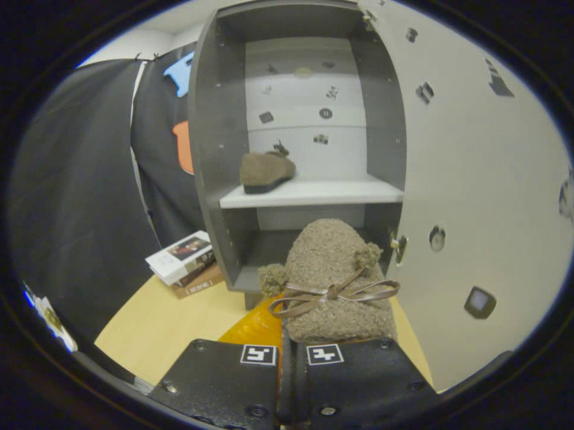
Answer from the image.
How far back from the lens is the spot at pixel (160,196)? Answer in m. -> I'd estimate 0.790 meters.
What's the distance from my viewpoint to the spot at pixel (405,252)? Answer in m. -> Approximately 0.328 meters.
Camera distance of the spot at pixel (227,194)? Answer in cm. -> Approximately 37.8 centimeters.
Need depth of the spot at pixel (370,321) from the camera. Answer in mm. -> Maybe 83 millimeters.
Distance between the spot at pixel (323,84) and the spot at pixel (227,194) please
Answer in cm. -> Best guess: 46.7 centimeters.
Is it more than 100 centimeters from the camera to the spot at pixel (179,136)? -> No
